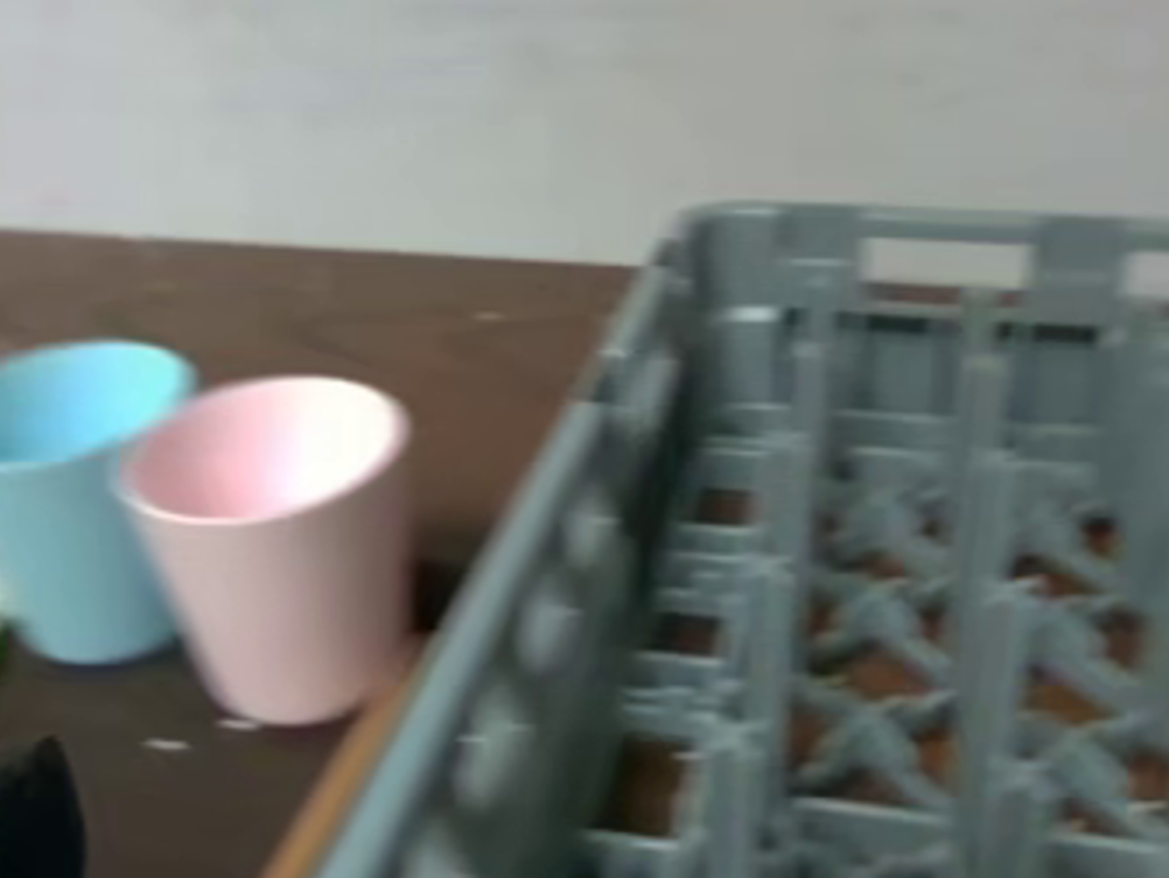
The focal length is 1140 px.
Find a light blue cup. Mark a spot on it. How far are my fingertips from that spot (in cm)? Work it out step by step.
Where the fingertips would meet: at (665, 831), depth ≈ 9.5 cm
Light blue cup: at (22, 432), depth ≈ 35.8 cm
Ahead = object depth − fingertip depth = 35.8 − 9.5 = 26.3 cm
Right of the fingertips ≈ -20.4 cm
Down from the fingertips ≈ -2.9 cm
Total distance = √(ahead² + right² + down²) = √(26.3² + (-20.4)² + (-2.9)²) = 33.4 cm
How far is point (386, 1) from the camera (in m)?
0.600
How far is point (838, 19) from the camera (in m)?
0.555
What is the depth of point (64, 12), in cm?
64.3
